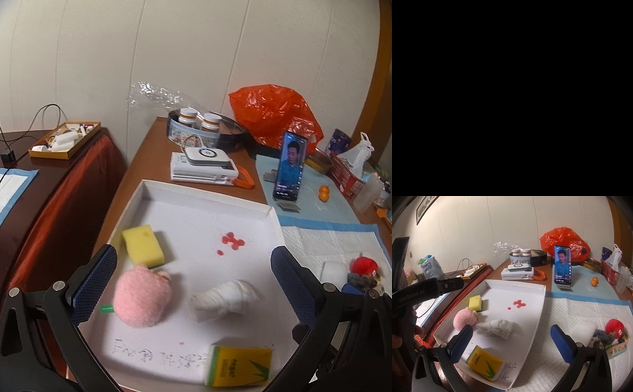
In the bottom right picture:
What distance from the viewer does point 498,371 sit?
0.422 ft

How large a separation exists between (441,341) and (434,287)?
0.807 feet

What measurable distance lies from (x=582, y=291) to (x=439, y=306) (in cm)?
79.4

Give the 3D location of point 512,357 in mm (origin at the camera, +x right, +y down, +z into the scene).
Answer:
(1, 128, 171)

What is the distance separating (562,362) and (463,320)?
0.855ft

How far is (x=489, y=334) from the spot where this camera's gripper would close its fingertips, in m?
0.100

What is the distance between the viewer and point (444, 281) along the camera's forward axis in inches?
3.45

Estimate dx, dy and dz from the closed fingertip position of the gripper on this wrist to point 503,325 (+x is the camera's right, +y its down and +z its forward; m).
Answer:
(-0.020, 0.025, 0.072)

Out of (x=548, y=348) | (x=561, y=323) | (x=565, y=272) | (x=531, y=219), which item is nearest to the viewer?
(x=548, y=348)

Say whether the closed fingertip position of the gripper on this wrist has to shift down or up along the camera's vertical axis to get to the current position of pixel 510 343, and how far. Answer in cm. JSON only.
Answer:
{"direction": "down", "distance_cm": 6.9}

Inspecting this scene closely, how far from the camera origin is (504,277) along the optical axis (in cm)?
42.3

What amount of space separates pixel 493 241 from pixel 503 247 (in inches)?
6.74

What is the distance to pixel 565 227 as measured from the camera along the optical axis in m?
0.365

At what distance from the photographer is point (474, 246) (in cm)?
80.0

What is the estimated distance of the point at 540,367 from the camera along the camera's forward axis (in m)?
0.145

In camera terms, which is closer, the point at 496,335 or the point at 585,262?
the point at 496,335

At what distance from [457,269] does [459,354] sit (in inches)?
50.46

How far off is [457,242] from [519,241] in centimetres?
71.7

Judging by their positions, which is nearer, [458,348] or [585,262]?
[458,348]

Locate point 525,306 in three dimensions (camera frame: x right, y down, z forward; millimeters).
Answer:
(43, 26, 286)

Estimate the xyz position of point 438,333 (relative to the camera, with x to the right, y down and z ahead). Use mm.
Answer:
(-222, 108, 198)

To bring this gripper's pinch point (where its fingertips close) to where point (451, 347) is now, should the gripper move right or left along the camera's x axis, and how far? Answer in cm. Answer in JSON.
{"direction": "left", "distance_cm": 5.5}

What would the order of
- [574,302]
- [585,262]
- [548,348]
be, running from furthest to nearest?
[585,262]
[574,302]
[548,348]

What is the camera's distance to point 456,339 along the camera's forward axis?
0.073 metres

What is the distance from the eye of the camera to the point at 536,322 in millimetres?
235

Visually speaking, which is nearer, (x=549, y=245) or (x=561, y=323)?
(x=561, y=323)

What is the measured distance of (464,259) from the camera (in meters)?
0.933
